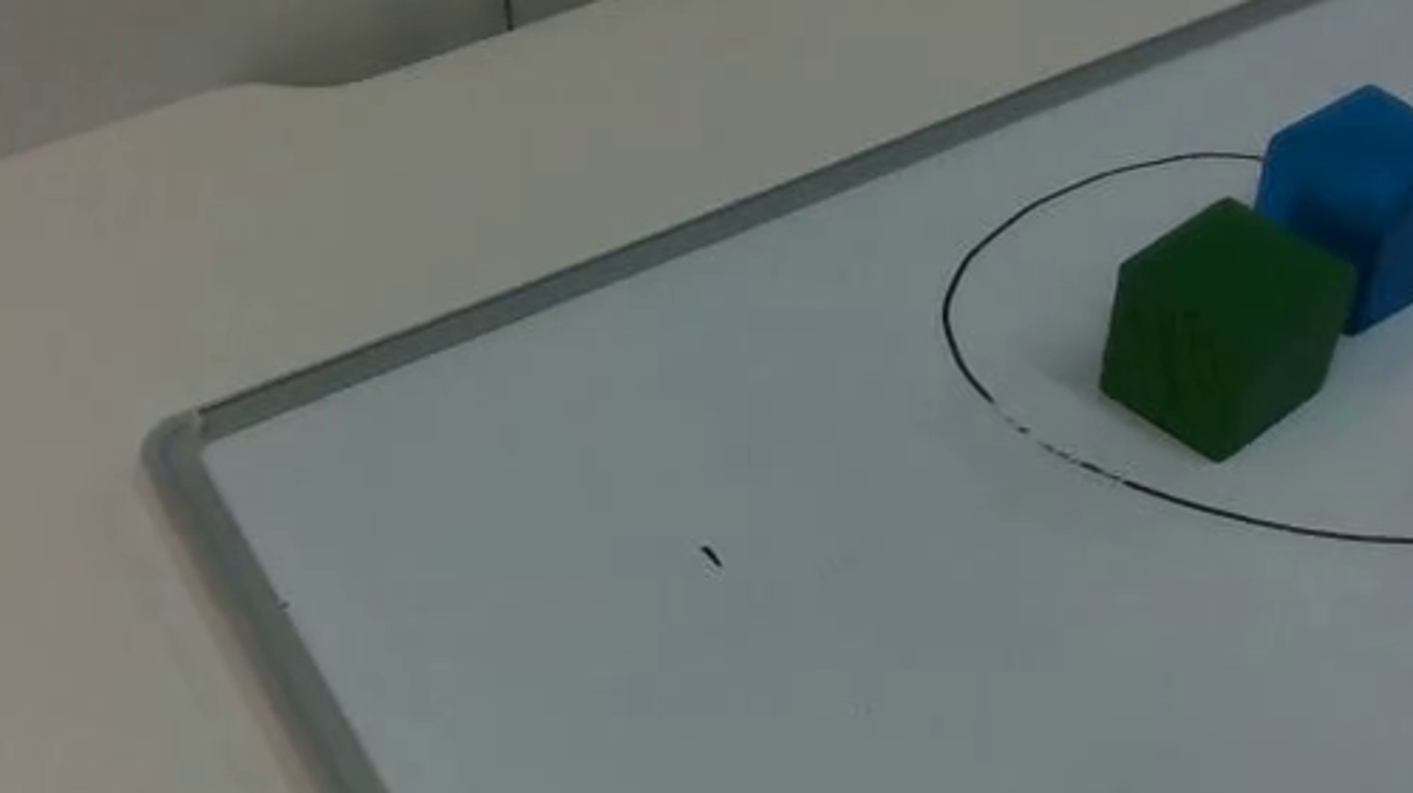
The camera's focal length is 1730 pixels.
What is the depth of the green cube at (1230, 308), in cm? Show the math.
Physical span ≈ 6.7 cm
Opposite edges: (1165, 428), (1275, 227)
Apparent span = √((1275 - 1165)² + (428 - 227)²) = 229 px
Depth = focal length × physical span / apparent span = 1730 × 6.7 / 229 = 50.6 cm
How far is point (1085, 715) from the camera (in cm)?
48.0
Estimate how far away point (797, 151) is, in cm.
66.8
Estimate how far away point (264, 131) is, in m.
0.701
